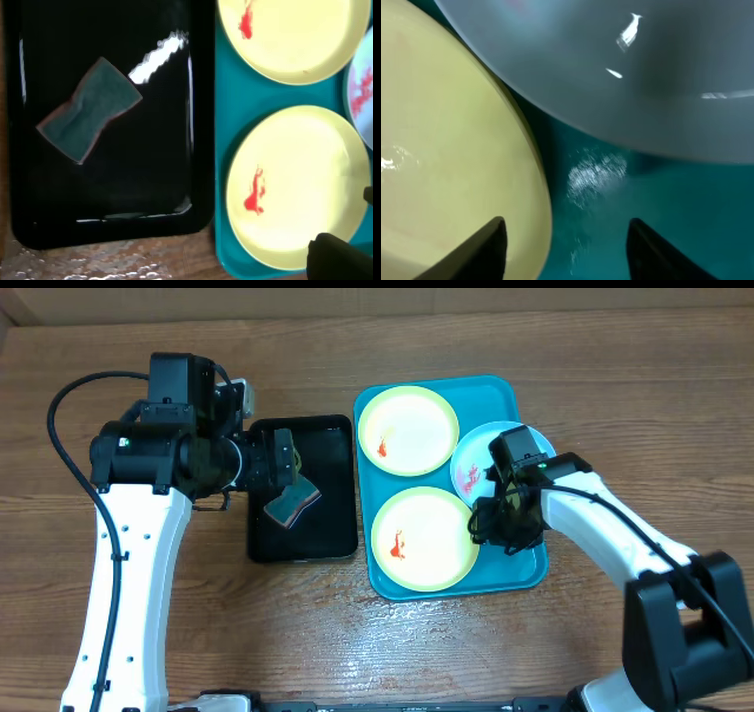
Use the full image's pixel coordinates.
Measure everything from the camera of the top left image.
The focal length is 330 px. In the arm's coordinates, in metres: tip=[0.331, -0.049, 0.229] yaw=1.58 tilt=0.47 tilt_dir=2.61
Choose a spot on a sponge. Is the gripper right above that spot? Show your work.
Sponge: at (89, 110)
Spot straight below the gripper: (91, 153)
Gap right in the image ≈ -0.003 m
Gap up in the image ≈ 0.043 m
Image right, in the arm's axes = (cos(yaw), sin(yaw)) = (cos(1.58), sin(1.58)) = (-0.009, 1.000)
Image up, in the arm's axes = (-sin(yaw), cos(yaw)) = (-1.000, -0.009)
Move = gap right × image right + gap up × image up = -0.003 × (-0.009, 1.000) + 0.043 × (-1.000, -0.009) = (-0.043, -0.003) m
New position = tip + move = (0.331, -0.049) + (-0.043, -0.003) = (0.288, -0.052) m
Distance to move = √((-0.043)² + (-0.003)²) = 0.043 m
Lined up (within 0.02 m)? 0.043 ≥ 0.02, so no
